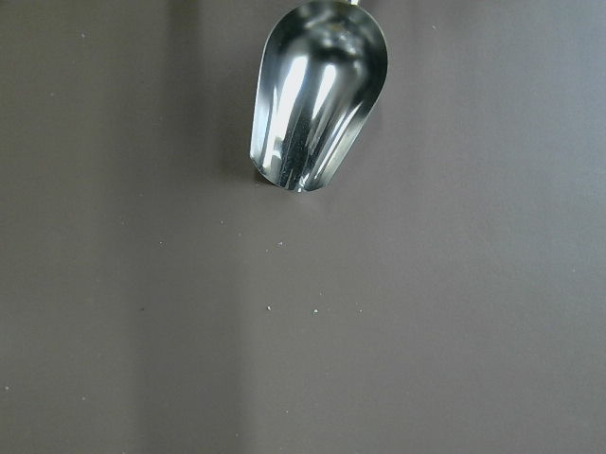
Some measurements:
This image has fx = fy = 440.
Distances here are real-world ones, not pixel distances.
Measure the point at (183, 218) to the point at (404, 82), straight line. -> approximately 8.7 inches
Measure the point at (489, 247) to the point at (259, 399), straight line. -> approximately 9.1 inches
Measure the point at (46, 160) to the point at (345, 183), straight line. -> approximately 10.0 inches
Please report the distance between the lens and the point at (345, 183). -> approximately 14.6 inches
How far away does the point at (183, 218) sit from the point where this was shot? -> approximately 14.6 inches
Give the depth of the point at (259, 399) relative to the camera. -> approximately 14.4 inches
Give the depth of the point at (489, 247) relative to the camera. -> approximately 14.6 inches
